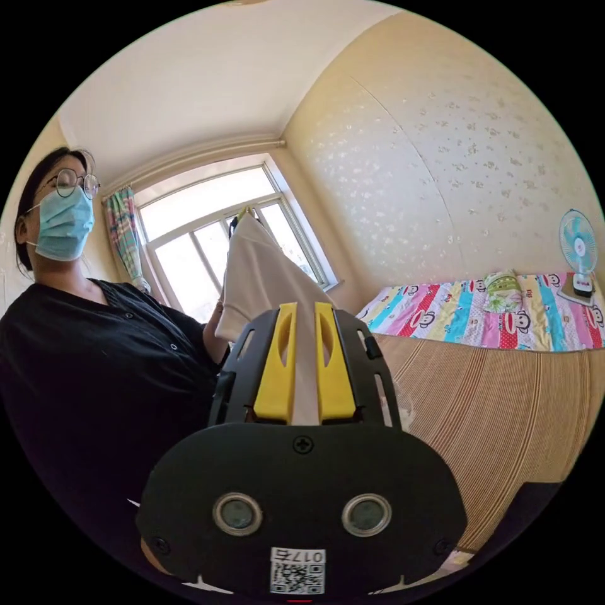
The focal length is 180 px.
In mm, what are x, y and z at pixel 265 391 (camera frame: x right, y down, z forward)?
(-14, 33, 67)

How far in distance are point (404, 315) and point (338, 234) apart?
1388 mm

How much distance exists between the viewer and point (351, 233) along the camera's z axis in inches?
79.75

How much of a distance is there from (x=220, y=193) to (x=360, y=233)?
1.842m

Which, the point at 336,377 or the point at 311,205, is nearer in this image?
the point at 336,377

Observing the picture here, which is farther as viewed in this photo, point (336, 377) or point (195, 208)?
point (195, 208)

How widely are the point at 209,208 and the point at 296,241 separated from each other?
1.221m

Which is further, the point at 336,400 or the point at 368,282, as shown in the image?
the point at 368,282

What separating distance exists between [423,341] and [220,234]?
2289 mm

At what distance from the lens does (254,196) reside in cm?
205.6

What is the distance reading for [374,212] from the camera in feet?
5.311

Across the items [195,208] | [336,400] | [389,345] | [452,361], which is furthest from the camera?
[195,208]

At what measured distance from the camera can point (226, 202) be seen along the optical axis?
6.254ft

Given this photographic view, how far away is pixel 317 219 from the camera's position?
213.7 cm

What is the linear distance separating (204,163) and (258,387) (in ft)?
8.415

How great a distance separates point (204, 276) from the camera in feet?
5.954

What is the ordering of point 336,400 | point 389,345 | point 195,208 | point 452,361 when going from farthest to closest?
point 195,208
point 389,345
point 452,361
point 336,400

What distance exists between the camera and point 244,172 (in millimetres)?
1978

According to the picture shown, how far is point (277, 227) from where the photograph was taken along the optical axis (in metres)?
2.202

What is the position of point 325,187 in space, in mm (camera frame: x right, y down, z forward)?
(307, -1518, 1898)

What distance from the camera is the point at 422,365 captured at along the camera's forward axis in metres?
0.829

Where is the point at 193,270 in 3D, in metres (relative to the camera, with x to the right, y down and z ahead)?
(-1.219, -0.441, 1.766)

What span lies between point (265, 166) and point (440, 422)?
3110 mm
